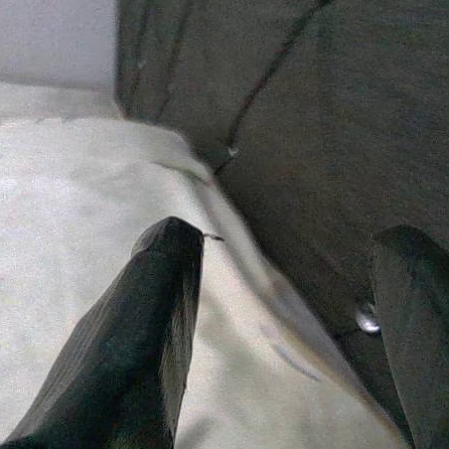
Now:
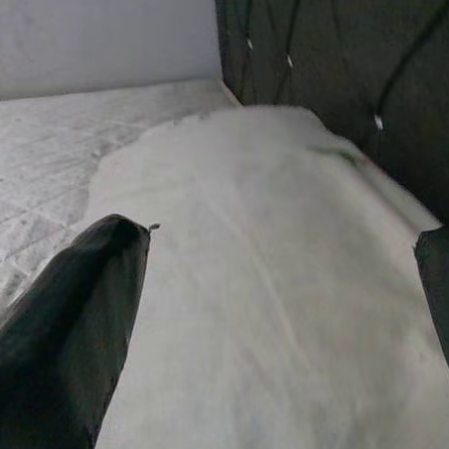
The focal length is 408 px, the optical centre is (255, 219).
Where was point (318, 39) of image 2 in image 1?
[192, 70]
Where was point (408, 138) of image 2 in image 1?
[246, 168]
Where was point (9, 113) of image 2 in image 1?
out of view
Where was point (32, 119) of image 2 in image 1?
out of view
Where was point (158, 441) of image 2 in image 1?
out of view
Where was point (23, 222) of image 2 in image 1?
out of view
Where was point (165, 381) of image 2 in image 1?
out of view
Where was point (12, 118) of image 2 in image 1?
out of view
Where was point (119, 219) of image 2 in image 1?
on the gripper
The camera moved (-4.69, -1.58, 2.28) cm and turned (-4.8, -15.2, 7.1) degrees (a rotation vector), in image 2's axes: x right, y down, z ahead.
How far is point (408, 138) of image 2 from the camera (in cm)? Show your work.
Match in image 1: (246, 168)
Lens distortion: small
With the camera's turn undone = (246, 168) rotated by (4.8, 15.2, -7.1) degrees = (348, 125)
Disparity in x = 348 - 408 = -60 px
Pixels from centre = 348 - 255 = 93 px
Depth = (focal length · move right - pixels from centre · move ahead) / disparity = (408 · (-4.69) - 93 · 2.28) / (-60) = (-1913.52 - 212.04) / (-60) = -2125.56 / (-60) = 35.4 cm
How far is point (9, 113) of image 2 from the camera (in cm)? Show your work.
Match in image 1: out of view, so can't triangulate
Depth by eye ≈ 109.1 cm
